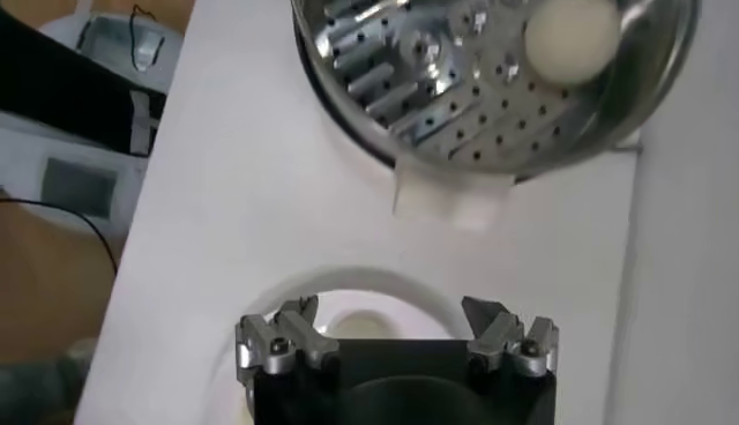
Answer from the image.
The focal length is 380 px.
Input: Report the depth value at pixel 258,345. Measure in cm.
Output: Close to 15.1 cm.
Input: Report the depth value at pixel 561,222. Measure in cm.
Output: Close to 47.0 cm.
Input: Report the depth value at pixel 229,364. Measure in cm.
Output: Close to 40.5 cm.
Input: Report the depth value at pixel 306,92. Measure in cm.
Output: Close to 45.9 cm.
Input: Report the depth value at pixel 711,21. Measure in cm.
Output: Close to 44.4 cm.
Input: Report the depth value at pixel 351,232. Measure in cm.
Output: Close to 44.6 cm.
